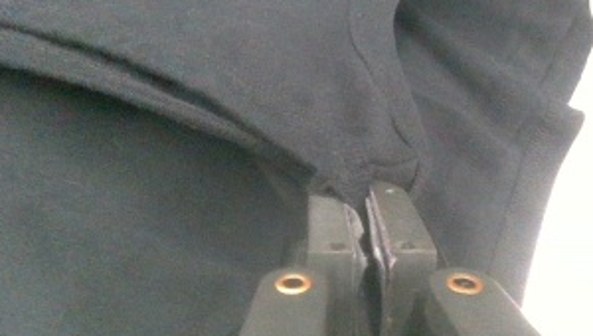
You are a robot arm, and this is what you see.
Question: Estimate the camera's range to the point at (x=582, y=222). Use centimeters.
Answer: 19.8 cm.

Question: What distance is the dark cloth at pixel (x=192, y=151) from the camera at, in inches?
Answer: 6.4 in.

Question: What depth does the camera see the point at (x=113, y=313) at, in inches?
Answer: 4.5 in.

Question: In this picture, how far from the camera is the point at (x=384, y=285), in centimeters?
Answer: 8.1 cm.

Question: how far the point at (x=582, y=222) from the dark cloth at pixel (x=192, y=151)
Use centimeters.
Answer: 18.2 cm.

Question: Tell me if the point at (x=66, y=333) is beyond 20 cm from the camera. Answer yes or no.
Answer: No.

